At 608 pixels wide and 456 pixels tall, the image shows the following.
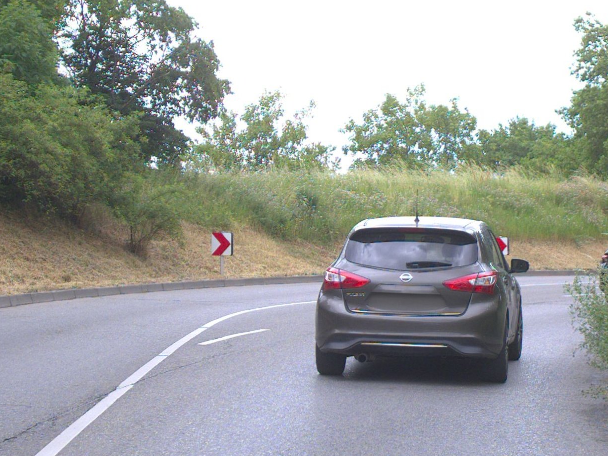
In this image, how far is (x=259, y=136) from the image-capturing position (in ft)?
240

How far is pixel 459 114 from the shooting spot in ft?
258

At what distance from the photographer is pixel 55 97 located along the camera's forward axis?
34.8 meters

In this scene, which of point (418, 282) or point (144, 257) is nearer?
point (418, 282)

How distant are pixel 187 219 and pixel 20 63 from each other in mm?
4941

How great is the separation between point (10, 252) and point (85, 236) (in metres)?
3.98

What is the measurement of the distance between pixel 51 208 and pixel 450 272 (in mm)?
21968

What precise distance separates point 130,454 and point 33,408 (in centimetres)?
252

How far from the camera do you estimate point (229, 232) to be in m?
37.5

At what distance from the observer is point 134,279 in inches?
1254

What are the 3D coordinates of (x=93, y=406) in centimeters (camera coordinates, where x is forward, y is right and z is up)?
(1300, -160, -135)

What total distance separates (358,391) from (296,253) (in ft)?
94.0

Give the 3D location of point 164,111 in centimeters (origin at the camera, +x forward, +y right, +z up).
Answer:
(4502, -368, 305)

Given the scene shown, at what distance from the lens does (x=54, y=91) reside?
34.8 m

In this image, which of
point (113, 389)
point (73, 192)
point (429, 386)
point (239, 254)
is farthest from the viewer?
point (239, 254)

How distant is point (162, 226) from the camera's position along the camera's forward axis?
3729 cm

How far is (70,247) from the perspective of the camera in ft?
113

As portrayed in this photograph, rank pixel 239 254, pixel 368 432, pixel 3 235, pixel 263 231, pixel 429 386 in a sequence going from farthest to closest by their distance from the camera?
pixel 263 231, pixel 239 254, pixel 3 235, pixel 429 386, pixel 368 432

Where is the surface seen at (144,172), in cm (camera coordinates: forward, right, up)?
(4068, -378, 131)

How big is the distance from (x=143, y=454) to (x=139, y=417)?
184 centimetres

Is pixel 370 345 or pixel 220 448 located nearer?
pixel 220 448

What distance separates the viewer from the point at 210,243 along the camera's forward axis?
40426 millimetres

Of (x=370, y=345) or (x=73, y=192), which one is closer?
(x=370, y=345)
